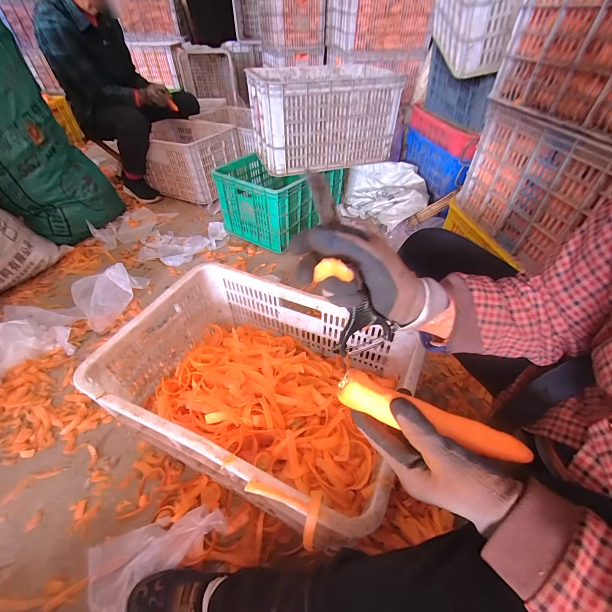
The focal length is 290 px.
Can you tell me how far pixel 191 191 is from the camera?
1420 millimetres

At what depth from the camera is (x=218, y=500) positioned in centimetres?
58.4

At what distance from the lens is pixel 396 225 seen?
1176 mm

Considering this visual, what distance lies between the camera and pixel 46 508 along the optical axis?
57.7cm

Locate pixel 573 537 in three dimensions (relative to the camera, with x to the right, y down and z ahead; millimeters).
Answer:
(195, 168, 212)

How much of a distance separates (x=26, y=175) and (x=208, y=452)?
1.244 m

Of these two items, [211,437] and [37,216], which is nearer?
[211,437]

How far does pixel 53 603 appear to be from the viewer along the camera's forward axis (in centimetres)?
48.2

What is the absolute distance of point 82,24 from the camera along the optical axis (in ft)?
4.120

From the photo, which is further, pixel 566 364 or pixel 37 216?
pixel 37 216

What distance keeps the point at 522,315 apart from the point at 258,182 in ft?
4.100

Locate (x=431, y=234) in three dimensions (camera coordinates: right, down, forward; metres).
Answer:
(0.217, -0.124, 0.504)

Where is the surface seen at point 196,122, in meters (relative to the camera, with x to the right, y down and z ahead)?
(-0.591, -0.990, 1.573)

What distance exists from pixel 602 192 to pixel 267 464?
0.730 meters

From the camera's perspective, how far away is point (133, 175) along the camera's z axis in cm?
146.0

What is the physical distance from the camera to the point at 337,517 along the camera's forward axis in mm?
342

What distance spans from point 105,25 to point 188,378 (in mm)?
1782

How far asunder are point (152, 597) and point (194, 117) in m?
1.883

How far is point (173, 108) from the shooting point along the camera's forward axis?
1421 mm

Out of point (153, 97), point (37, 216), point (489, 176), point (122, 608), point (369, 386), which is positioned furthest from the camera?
point (153, 97)

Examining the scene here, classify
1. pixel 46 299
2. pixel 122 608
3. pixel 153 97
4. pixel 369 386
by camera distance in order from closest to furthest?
pixel 369 386
pixel 122 608
pixel 46 299
pixel 153 97

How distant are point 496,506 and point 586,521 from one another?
0.202 feet

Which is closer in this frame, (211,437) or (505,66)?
(211,437)
